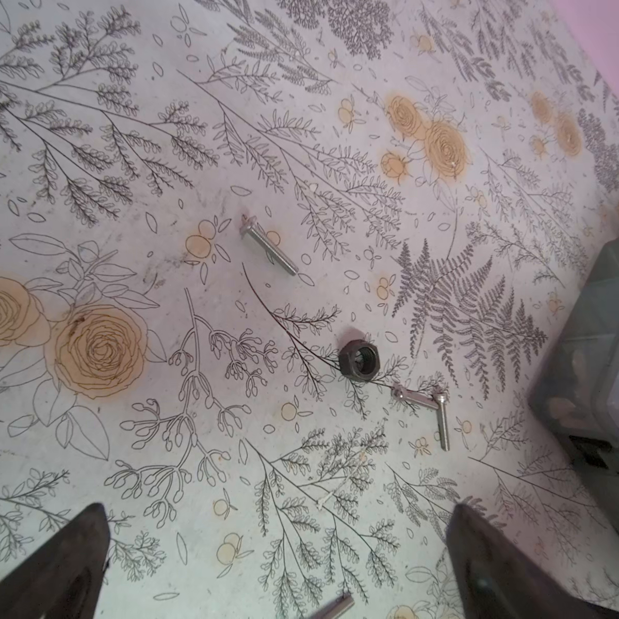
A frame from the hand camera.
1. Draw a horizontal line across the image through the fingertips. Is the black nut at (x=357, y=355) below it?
no
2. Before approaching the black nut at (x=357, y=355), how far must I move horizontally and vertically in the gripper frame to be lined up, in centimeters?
4.4 cm right, then 2.2 cm down
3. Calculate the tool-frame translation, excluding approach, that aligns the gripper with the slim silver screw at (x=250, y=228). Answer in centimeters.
1.7 cm left, then 4.6 cm up
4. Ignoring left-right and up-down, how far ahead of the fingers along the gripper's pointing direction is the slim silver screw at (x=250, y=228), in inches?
4.7 in
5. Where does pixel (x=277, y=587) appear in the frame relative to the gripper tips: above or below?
below
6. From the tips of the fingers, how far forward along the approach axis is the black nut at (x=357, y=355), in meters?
0.111 m
